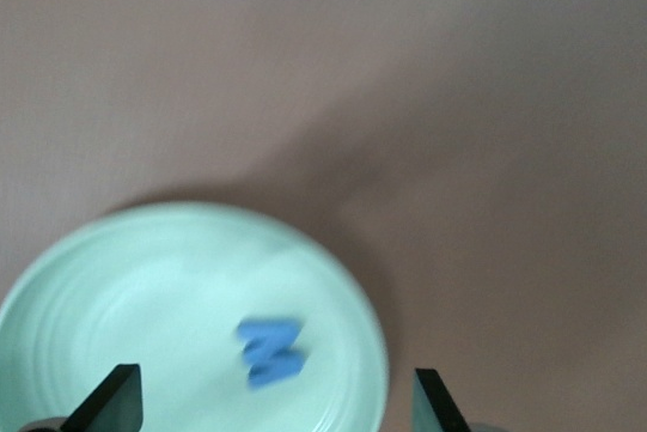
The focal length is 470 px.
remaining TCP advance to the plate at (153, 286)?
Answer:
7.4cm
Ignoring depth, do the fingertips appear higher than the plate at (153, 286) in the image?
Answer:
no
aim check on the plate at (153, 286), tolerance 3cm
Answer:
no
